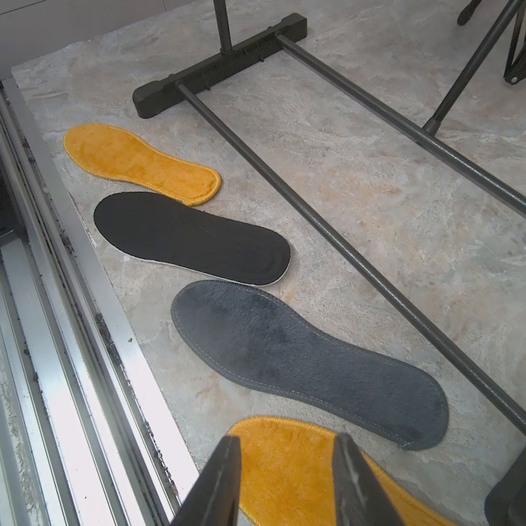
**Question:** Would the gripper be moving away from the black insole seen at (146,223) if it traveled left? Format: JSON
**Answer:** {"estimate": false}

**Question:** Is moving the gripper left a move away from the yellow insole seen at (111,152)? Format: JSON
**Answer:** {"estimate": false}

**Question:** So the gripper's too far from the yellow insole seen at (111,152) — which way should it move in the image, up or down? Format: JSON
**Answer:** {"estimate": "up"}

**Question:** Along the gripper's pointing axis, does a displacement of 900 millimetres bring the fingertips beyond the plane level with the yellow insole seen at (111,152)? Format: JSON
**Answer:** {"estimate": true}

